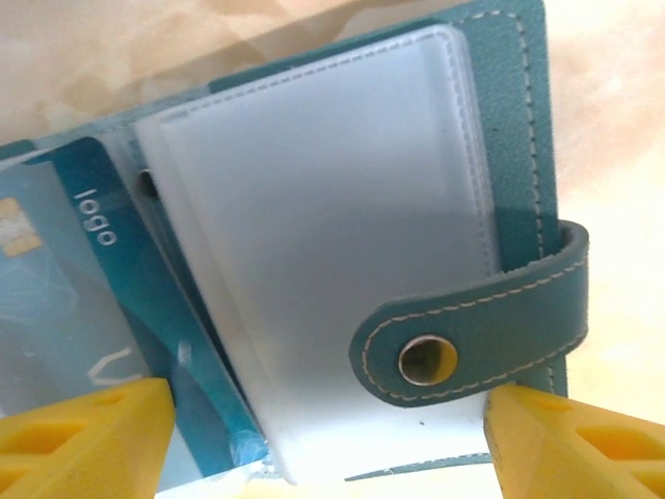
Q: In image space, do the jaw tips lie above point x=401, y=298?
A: no
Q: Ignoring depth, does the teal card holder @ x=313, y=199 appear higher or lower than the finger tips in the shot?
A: higher
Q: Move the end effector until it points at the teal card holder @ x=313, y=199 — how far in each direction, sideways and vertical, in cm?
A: left by 0.3, up by 4.7
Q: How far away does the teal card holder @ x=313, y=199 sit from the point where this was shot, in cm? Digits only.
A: 7.7
